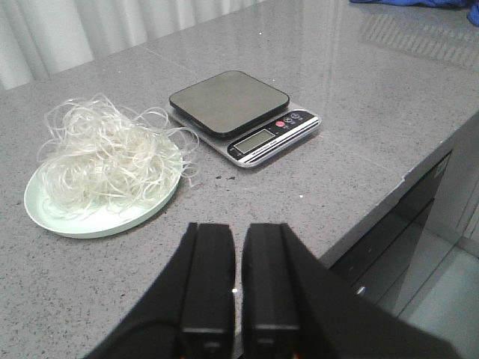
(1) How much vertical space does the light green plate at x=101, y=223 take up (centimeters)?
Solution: ~2.1 centimeters
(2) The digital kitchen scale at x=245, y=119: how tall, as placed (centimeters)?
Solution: ~3.9 centimeters
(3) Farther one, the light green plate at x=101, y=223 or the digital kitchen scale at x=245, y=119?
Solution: the digital kitchen scale
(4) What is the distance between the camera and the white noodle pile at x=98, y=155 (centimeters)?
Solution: ~40.4 centimeters
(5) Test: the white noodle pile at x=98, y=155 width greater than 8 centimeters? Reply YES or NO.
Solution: YES
